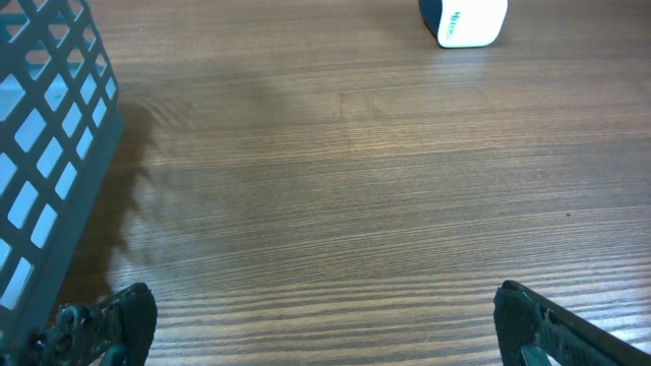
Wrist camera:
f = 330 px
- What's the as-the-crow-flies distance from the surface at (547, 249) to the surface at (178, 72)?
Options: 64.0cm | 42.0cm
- 42.0cm
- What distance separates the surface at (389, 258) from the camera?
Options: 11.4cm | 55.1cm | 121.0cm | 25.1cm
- 25.1cm
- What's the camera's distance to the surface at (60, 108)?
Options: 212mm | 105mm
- 212mm
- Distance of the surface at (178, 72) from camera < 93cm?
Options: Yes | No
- Yes
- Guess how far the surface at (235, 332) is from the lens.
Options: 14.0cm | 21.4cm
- 21.4cm
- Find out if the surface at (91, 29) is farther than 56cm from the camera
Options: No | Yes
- No
